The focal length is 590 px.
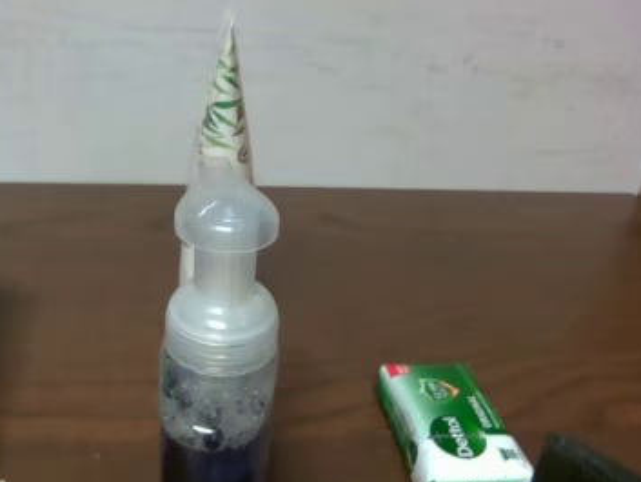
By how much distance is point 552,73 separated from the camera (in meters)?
0.639

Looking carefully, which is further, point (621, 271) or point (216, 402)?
point (621, 271)

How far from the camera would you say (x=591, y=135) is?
688 mm

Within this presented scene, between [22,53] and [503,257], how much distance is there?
470 millimetres

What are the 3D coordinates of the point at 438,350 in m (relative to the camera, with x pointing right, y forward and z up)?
(0.079, 0.415, -0.075)

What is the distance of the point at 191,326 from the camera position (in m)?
0.181

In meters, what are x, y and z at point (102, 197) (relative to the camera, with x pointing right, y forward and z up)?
(-0.215, 0.558, 0.043)

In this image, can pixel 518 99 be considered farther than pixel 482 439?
Yes

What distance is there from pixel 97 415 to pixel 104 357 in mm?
51

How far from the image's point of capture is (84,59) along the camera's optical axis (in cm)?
52.1

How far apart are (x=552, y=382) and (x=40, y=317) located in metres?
0.345

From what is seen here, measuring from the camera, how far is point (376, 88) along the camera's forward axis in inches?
23.70

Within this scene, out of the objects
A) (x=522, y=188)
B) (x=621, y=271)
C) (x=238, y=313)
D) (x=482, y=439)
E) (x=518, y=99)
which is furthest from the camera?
(x=522, y=188)

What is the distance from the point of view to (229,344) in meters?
0.182

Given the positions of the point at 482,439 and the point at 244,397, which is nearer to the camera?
the point at 244,397

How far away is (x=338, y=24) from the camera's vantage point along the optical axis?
0.562 metres

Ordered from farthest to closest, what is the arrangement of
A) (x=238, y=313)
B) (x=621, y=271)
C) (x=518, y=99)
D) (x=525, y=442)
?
(x=518, y=99)
(x=621, y=271)
(x=525, y=442)
(x=238, y=313)

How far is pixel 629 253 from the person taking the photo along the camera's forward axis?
0.594 metres

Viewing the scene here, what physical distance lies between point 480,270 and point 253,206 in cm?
38.8

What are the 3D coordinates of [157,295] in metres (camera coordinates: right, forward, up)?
(-0.122, 0.425, -0.040)

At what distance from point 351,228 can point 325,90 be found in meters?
0.140

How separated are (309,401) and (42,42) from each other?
0.397 metres

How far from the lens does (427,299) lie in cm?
47.2
